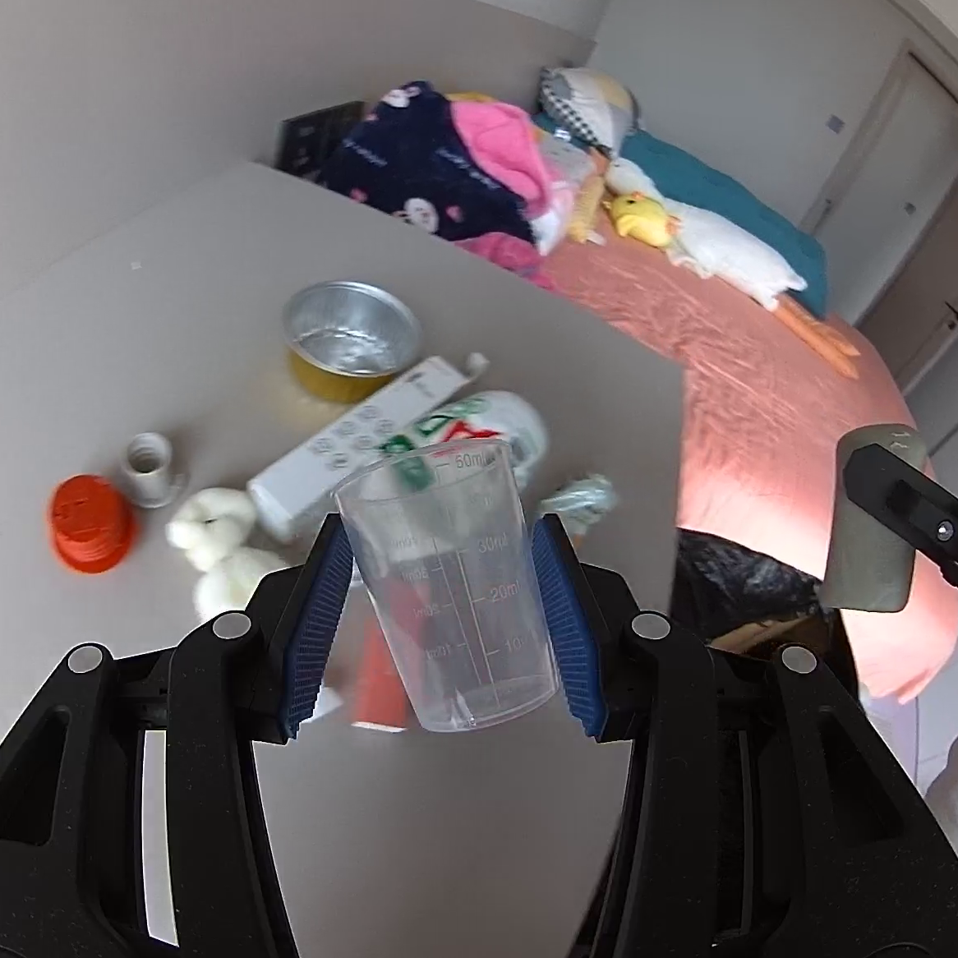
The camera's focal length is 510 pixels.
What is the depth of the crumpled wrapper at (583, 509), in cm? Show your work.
Physical size ≈ 2.7 cm
Opposite edges: (561, 487), (597, 522)
Size in the image = sqrt((597 - 561)^2 + (522 - 487)^2) = 50 px
Depth = focal length * physical size / size in the image = 510 * 2.7 / 50 = 27.5 cm
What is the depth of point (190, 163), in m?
0.387
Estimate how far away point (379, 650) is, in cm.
19.5
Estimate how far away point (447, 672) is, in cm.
9.5
